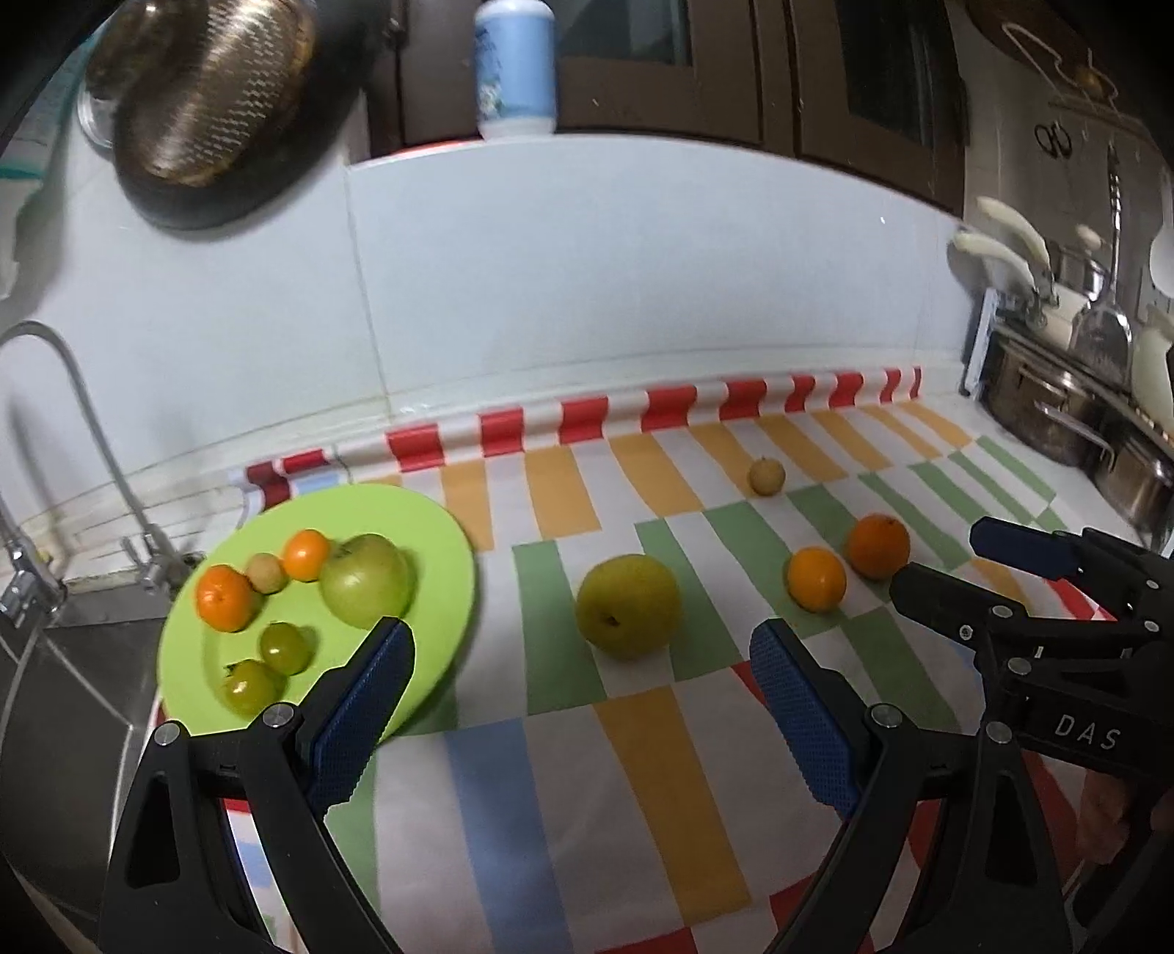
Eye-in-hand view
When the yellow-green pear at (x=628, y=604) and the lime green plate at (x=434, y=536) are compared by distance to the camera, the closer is the yellow-green pear.
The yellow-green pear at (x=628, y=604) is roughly 5cm across.
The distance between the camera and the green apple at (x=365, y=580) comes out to 20cm.
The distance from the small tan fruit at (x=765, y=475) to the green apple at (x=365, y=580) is 26cm.
